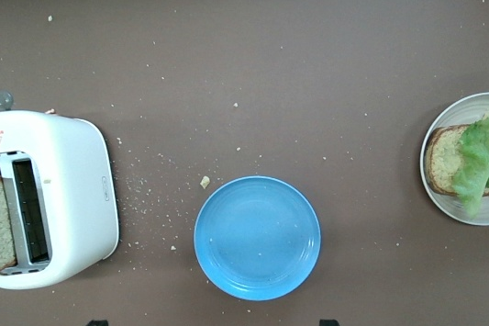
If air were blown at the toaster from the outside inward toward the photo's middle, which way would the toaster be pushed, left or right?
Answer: right
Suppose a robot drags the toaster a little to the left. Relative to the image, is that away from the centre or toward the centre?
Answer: away from the centre
